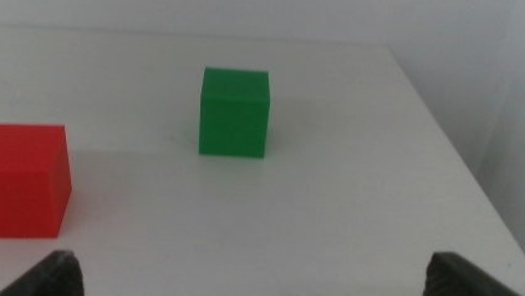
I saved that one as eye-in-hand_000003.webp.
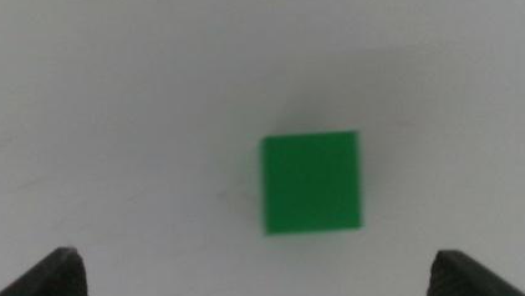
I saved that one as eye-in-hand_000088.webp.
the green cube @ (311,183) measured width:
0.06 m
